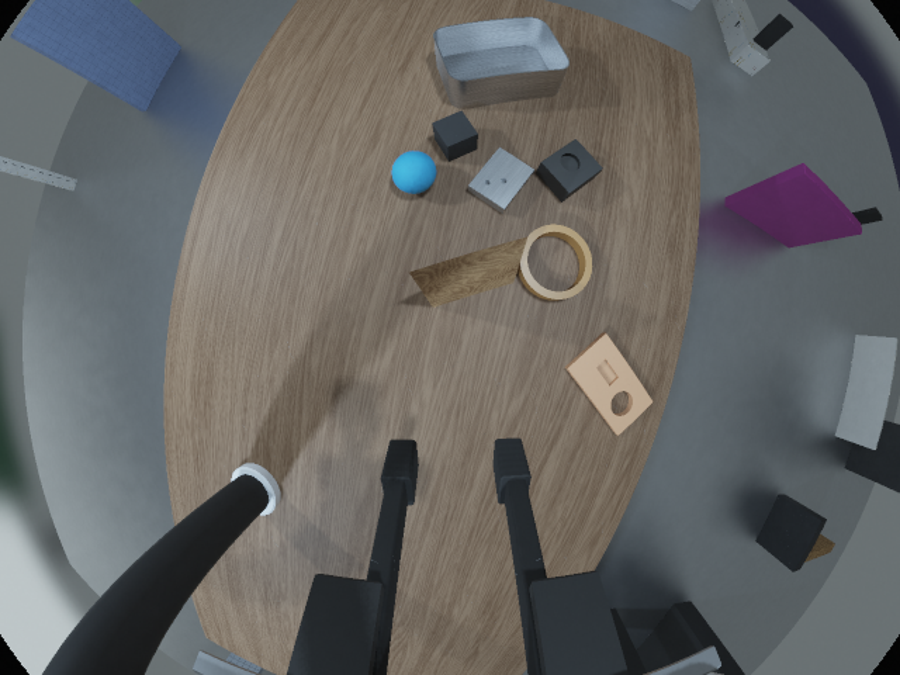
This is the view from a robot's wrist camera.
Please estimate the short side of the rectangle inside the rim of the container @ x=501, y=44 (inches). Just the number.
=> 4.7
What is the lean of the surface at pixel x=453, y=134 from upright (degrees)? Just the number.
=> 89
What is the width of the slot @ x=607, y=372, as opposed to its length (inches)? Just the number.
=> 0.7
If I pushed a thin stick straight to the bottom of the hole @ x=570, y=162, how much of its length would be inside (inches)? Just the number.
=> 0.3
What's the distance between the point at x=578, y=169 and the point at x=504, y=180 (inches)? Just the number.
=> 3.9
